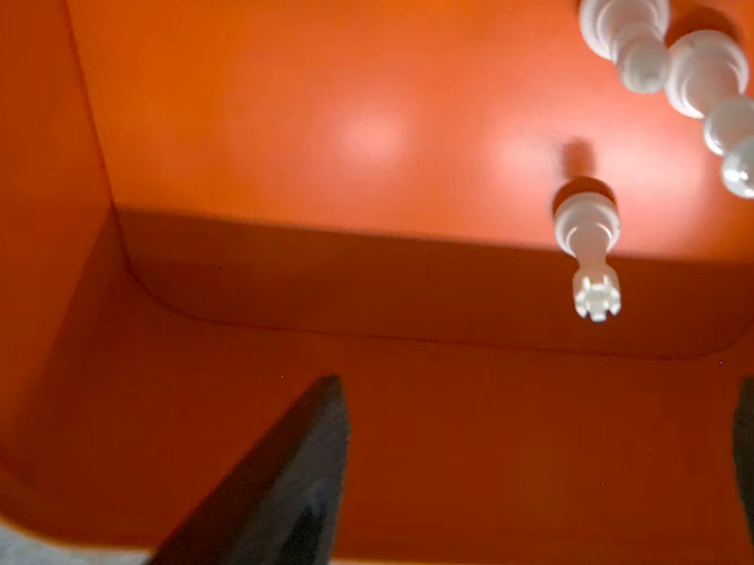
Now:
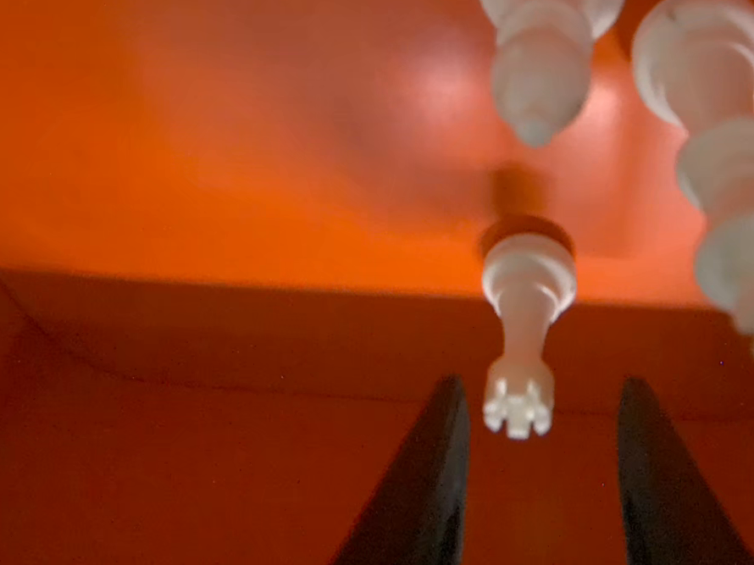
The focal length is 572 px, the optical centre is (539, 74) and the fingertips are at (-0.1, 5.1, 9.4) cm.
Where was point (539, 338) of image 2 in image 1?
[602, 258]
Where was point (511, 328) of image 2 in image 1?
[582, 251]
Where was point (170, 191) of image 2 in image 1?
[311, 147]
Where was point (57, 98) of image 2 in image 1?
[244, 67]
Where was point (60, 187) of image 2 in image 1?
[214, 139]
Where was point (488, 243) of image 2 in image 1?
[560, 198]
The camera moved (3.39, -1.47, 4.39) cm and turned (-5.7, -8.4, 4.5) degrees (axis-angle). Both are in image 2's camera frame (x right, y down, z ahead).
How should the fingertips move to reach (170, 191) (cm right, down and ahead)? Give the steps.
Same point in image 1: (311, 147)
Lens distortion: small
Corrected for the turn = (311, 147) rotated by (5.7, 8.4, -4.5) degrees = (409, 101)
Disparity in x = 409 - 170 = 239 px
Pixels from centre = 409 - 539 = -130 px
Depth = (focal length * move right - pixels from centre * move ahead) / disparity = (572 * 3.39 - (-130) * 4.39) / 239 = (1939.08 - (-570.7)) / 239 = 2509.78 / 239 = 10.5 cm
Right of the camera: about -6.8 cm
Down from the camera: about 2.0 cm
Offset = (right, down, depth) - fingertips = (-6.8, 2.0, 10.5) - (-0.1, 5.1, 9.4) = (-6.7, -3.1, 1.1) cm
Between the fingers? no
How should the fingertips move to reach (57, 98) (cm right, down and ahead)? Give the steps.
Same point in image 1: (244, 67)
Lens distortion: small
Corrected for the turn = (244, 67) rotated by (5.7, 8.4, -4.5) degrees = (341, 31)
Disparity in x = 341 - 57 = 284 px
Pixels from centre = 341 - 539 = -198 px
Depth = (focal length * move right - pixels from centre * move ahead) / disparity = (572 * 3.39 - (-198) * 4.39) / 284 = (1939.08 - (-869.22)) / 284 = 2808.3 / 284 = 9.9 cm
Right of the camera = (x - centre x) * depth / focal length = (57 - 539) * 9.9 / 572 = -8.3 cm
Down from the camera = (y - centre y) * depth / focal length = (98 - 74) * 9.9 / 572 = 0.4 cm
Offset = (right, down, depth) - fingertips = (-8.3, 0.4, 9.9) - (-0.1, 5.1, 9.4) = (-8.2, -4.7, 0.5) cm
Between the fingers? no
